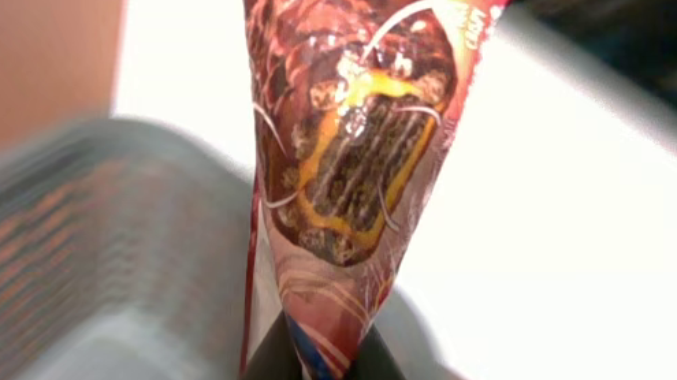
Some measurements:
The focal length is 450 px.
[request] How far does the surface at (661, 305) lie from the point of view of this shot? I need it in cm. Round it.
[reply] 45
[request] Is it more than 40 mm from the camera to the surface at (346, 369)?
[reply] Yep.
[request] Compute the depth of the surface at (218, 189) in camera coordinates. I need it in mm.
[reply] 317
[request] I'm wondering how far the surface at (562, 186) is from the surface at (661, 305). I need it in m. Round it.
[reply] 0.15
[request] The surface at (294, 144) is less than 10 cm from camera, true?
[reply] Yep.
